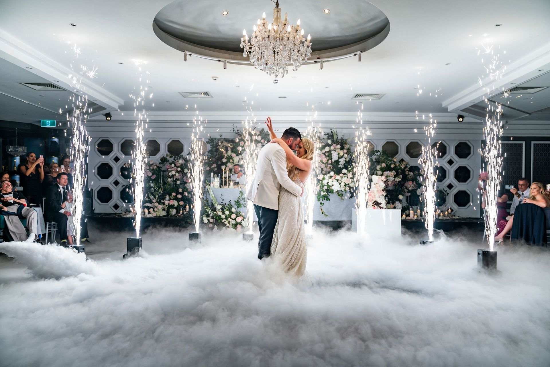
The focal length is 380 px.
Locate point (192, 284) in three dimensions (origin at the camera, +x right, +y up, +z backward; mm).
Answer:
(-713, -874, -3244)

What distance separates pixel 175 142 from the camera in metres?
9.70

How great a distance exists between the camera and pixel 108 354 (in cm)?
218

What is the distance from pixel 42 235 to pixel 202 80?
12.1 feet

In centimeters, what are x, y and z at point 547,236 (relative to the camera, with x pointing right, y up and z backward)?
(398, -77, -548)

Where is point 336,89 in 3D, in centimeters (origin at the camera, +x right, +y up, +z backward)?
(109, 167, -670)

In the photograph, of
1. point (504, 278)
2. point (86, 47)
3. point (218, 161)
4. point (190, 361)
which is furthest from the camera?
point (218, 161)

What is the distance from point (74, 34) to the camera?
4184mm

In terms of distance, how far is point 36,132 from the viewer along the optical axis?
9594mm

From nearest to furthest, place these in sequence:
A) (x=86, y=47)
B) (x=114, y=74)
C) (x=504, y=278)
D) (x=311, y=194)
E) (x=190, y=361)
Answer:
1. (x=190, y=361)
2. (x=504, y=278)
3. (x=86, y=47)
4. (x=114, y=74)
5. (x=311, y=194)

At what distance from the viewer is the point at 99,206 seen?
975 cm

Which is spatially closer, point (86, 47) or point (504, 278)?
point (504, 278)

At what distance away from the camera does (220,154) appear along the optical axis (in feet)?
29.4

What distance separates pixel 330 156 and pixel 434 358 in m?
6.18

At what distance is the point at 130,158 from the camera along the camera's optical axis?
31.9 ft

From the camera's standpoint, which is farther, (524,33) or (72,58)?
(72,58)

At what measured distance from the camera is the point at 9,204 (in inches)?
219

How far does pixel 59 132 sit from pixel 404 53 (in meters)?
8.75

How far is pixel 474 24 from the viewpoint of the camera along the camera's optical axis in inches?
151

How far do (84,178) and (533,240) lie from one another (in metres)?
8.49

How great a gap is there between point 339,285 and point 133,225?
5293 millimetres

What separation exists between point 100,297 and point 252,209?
3.38 meters

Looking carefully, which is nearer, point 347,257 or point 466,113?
point 347,257
